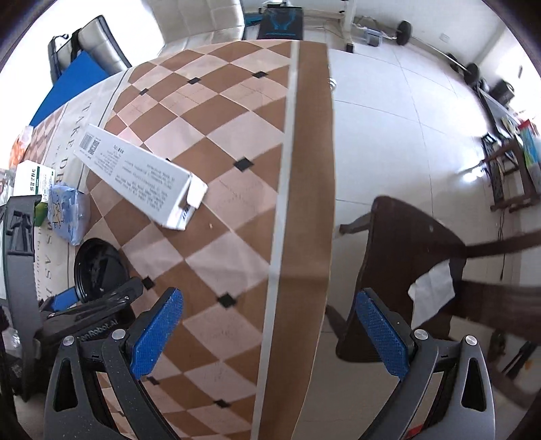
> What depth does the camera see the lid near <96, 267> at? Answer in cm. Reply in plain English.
The distance between the lens and the lid near <96, 267> is 18.2 centimeters.
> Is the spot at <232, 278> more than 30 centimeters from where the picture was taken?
no
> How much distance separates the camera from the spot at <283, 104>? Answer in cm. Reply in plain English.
Measured from the camera, the spot at <283, 104> is 20.0 centimeters away.
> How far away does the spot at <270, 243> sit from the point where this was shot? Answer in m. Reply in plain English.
In this image, the depth of the spot at <270, 243> is roughly 0.184 meters.
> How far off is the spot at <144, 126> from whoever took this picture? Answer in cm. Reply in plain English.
Along the camera's viewing axis, the spot at <144, 126> is 21.8 centimeters out.
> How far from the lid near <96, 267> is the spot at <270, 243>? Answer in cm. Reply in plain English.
Measured in 3D, the distance from the spot at <270, 243> to the lid near <96, 267> is 21.0 centimeters.
